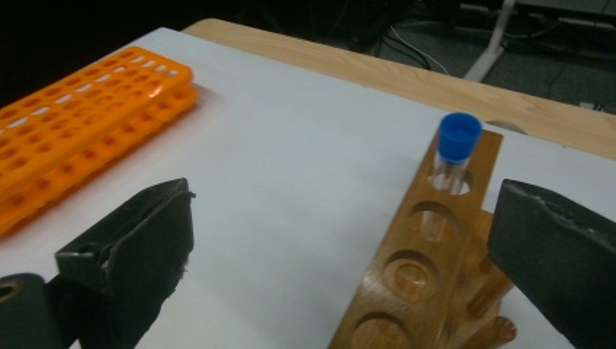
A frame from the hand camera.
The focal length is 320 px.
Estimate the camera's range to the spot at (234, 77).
It's 41.2 cm away.
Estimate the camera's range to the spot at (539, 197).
It's 7.2 cm away.
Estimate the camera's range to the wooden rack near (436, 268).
It's 13.3 cm away.
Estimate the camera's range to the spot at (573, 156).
It's 27.2 cm away.
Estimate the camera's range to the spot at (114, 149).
It's 31.1 cm away.
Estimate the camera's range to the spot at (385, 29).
It's 174.5 cm away.
